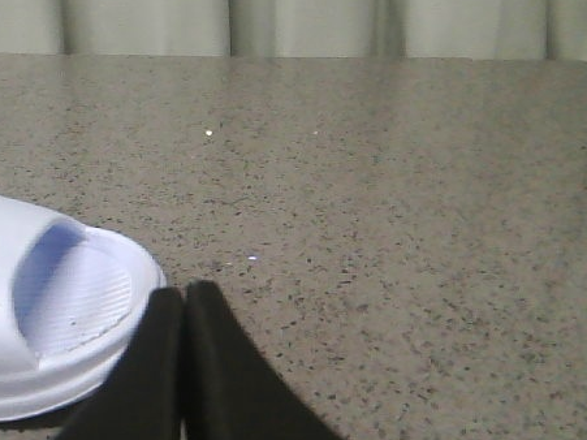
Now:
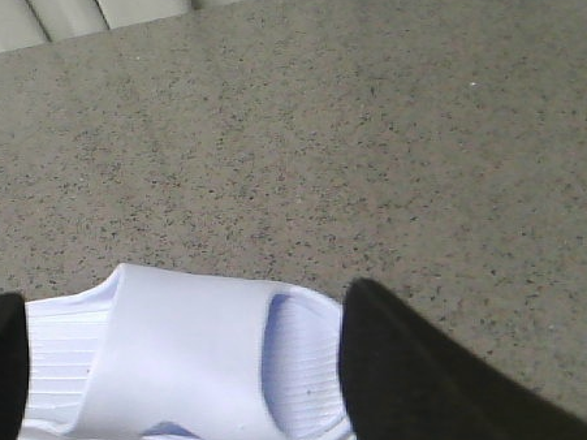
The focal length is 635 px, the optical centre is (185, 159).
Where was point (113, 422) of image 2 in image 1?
out of view
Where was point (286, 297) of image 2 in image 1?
[79, 239]
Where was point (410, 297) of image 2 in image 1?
[218, 271]
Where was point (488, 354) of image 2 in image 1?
[291, 324]
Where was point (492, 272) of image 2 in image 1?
[308, 260]
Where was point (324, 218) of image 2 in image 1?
[145, 203]
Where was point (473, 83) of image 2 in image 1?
[316, 132]
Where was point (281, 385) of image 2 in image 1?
[42, 314]
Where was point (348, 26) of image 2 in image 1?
[210, 83]
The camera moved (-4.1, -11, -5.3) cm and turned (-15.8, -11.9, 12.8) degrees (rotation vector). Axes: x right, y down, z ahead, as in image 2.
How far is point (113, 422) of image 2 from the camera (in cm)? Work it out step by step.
Same point in image 1: out of view, so can't triangulate
Depth ≈ 28.4 cm
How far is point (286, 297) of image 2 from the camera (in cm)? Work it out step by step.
Same point in image 1: (79, 239)
Lens distortion: small
Without the rotation = (79, 239) rotated by (15.8, 11.9, -12.8) degrees = (212, 70)
Parallax in y = 70 - 297 = -227 px
Pixels from centre = 70 - 159 = -89 px
Depth = (focal length * move down - pixels from centre * move ahead) / parallax = (635 * (-11) - (-89) * (-5.3)) / (-227) = (-6985 - 471.7) / (-227) = -7456.7 / (-227) = 32.8 cm
